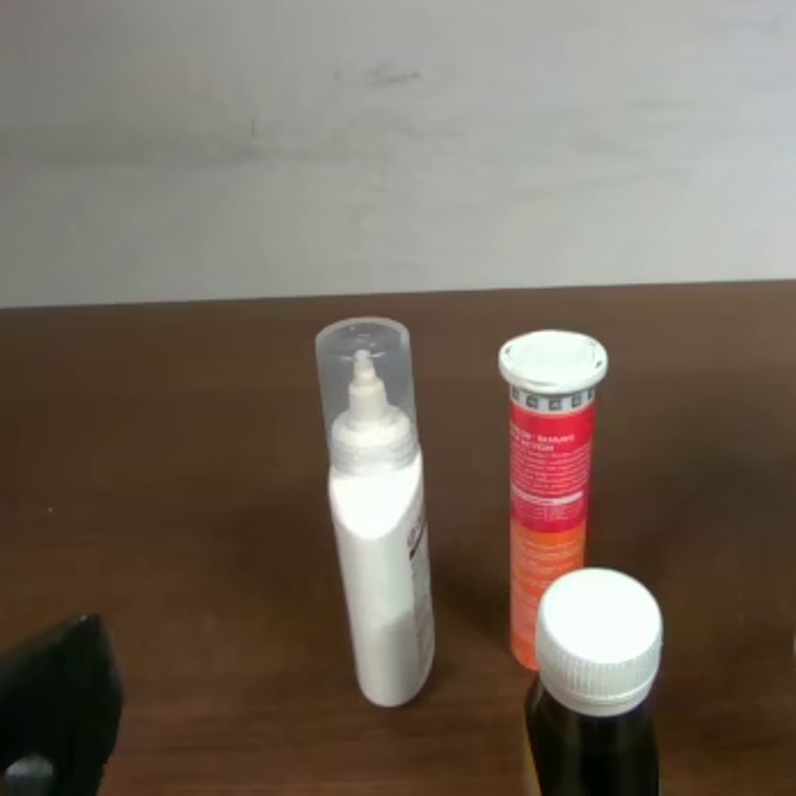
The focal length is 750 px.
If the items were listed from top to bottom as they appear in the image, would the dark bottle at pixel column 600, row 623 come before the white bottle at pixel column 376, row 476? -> No.
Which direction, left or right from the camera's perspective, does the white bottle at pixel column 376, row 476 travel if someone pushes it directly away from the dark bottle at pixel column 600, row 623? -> Left.
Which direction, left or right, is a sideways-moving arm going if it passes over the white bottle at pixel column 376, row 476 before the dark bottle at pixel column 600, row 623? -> Right.
